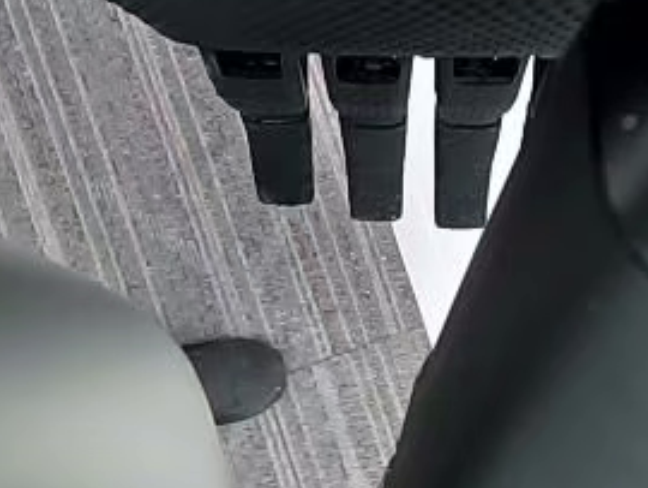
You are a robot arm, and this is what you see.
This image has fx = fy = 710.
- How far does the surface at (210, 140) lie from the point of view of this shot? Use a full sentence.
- By my estimate, the surface at (210, 140) is 632 mm from the camera.
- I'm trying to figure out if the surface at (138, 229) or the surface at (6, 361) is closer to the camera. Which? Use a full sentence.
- Measured from the camera, the closer of the surface at (138, 229) and the surface at (6, 361) is the surface at (6, 361).
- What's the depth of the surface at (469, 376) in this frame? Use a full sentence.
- From the viewpoint of this photo, the surface at (469, 376) is 51 mm away.
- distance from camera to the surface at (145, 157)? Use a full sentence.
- From where the picture was taken, the surface at (145, 157) is about 620 mm away.
